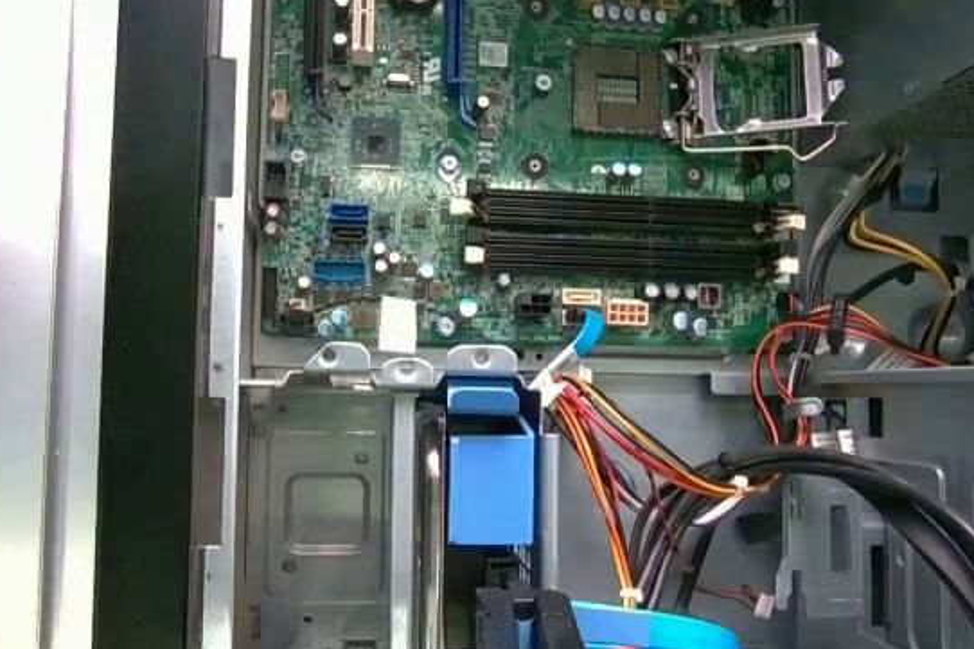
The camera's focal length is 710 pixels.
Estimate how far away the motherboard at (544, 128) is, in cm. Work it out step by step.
Physical size: about 22.8 cm
Edges: (266, 128), (768, 128)
Size in the image = 768 - 266 = 502 px
Depth = focal length * physical size / size in the image = 710 * 22.8 / 502 = 32.2 cm
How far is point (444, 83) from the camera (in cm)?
32.9
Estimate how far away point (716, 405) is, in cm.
34.6
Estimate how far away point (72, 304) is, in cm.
32.0
